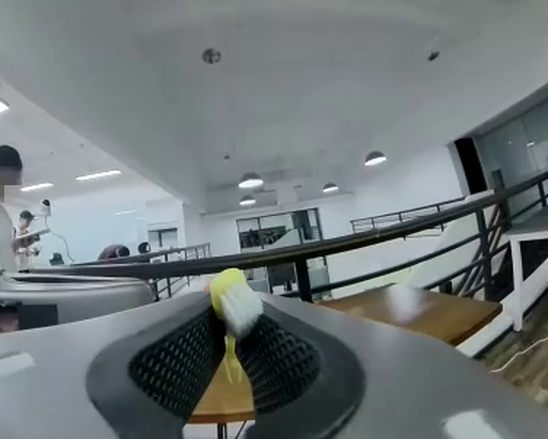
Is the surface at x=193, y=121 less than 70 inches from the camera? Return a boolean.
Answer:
false
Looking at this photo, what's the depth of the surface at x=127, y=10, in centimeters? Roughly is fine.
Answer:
129 centimeters
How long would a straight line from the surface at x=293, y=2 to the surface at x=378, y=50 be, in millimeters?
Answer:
1754 millimeters
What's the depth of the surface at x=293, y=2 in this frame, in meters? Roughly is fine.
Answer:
1.77 meters
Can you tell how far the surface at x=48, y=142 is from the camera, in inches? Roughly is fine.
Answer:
116 inches
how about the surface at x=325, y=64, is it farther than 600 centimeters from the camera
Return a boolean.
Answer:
false
